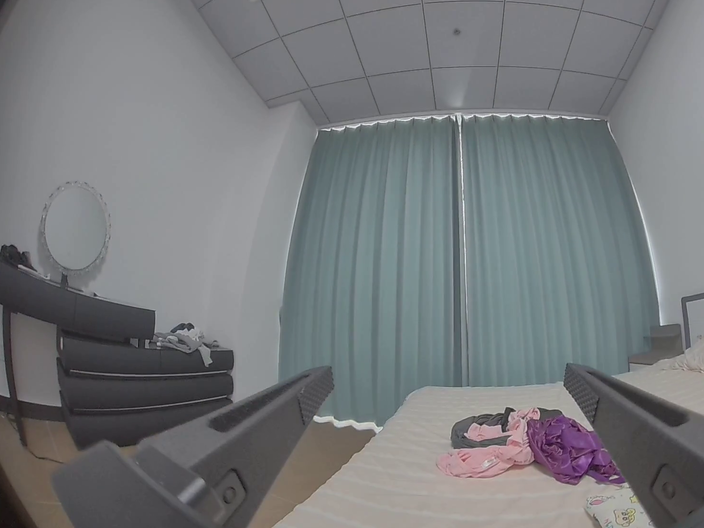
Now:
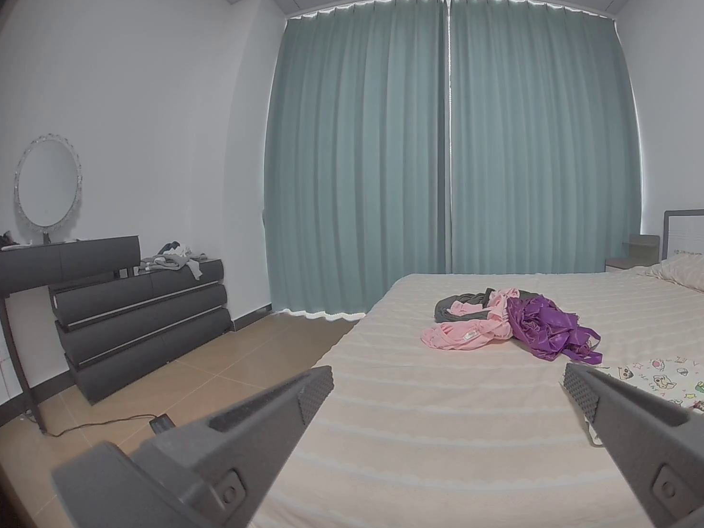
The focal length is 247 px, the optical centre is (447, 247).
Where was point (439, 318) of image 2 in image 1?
[456, 443]
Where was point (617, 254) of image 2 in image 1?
[639, 349]
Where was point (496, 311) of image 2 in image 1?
[515, 436]
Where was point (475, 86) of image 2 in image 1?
[486, 199]
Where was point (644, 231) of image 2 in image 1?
[663, 321]
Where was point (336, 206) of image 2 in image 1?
[353, 312]
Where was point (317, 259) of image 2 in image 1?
[329, 363]
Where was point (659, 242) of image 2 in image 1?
[680, 331]
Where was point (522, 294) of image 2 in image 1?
[542, 414]
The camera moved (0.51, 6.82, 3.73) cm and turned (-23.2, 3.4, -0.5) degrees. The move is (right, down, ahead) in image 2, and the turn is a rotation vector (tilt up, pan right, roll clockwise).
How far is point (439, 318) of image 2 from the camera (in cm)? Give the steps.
Match in image 1: (456, 443)
Lens distortion: too large to triangulate
Depth ≈ 75.0 cm
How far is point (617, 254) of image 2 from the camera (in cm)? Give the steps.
Match in image 1: (639, 349)
Lens distortion: too large to triangulate
Depth ≈ 191.8 cm
